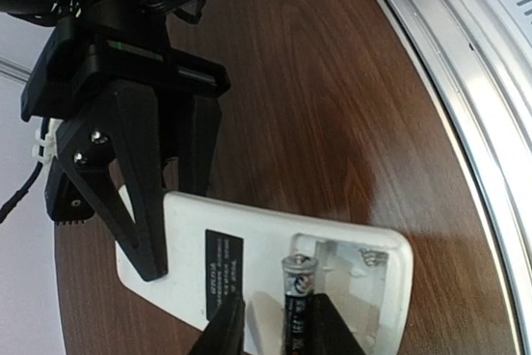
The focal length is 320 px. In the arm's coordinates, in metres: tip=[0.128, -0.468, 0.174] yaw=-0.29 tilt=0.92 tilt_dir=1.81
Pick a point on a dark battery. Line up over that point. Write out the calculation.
Dark battery: pixel (296, 298)
Spot straight below the gripper: (276, 307)
Error right in the image ≈ 0.012 m
Error up in the image ≈ 0.005 m
Image right, in the arm's axes = (cos(yaw), sin(yaw)) = (cos(-0.29), sin(-0.29)) = (0.958, -0.286)
Image up, in the arm's axes = (-sin(yaw), cos(yaw)) = (0.286, 0.958)
Move = error right × image right + error up × image up = 0.012 × (0.958, -0.286) + 0.005 × (0.286, 0.958) = (0.013, 0.001) m
Target = tip + move = (0.128, -0.468) + (0.013, 0.001) = (0.141, -0.467) m
Distance to move = √(0.013² + 0.001²) = 0.013 m
Lined up before the move (within 0.02 m)? 0.013 < 0.02, so yes
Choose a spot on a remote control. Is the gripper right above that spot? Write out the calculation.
Remote control: pixel (246, 255)
Spot straight below the gripper: (276, 307)
Error right in the image ≈ -0.008 m
Error up in the image ≈ 0.016 m
Image right, in the arm's axes = (cos(yaw), sin(yaw)) = (cos(-0.29), sin(-0.29)) = (0.958, -0.286)
Image up, in the arm's axes = (-sin(yaw), cos(yaw)) = (0.286, 0.958)
Move = error right × image right + error up × image up = -0.008 × (0.958, -0.286) + 0.016 × (0.286, 0.958) = (-0.003, 0.018) m
Target = tip + move = (0.128, -0.468) + (-0.003, 0.018) = (0.125, -0.450) m
Distance to move = √((-0.003)² + 0.018²) = 0.018 m
Lined up (within 0.02 m)? 0.018 < 0.02, so yes
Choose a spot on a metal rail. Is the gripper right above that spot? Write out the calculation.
Metal rail: pixel (496, 91)
Spot straight below the gripper: (276, 307)
Error right in the image ≈ 0.099 m
Error up in the image ≈ 0.124 m
Image right, in the arm's axes = (cos(yaw), sin(yaw)) = (cos(-0.29), sin(-0.29)) = (0.958, -0.286)
Image up, in the arm's axes = (-sin(yaw), cos(yaw)) = (0.286, 0.958)
Move = error right × image right + error up × image up = 0.099 × (0.958, -0.286) + 0.124 × (0.286, 0.958) = (0.130, 0.090) m
Target = tip + move = (0.128, -0.468) + (0.130, 0.090) = (0.258, -0.378) m
Distance to move = √(0.130² + 0.090²) = 0.158 m
Lined up (within 0.02 m)? 0.158 ≥ 0.02, so no
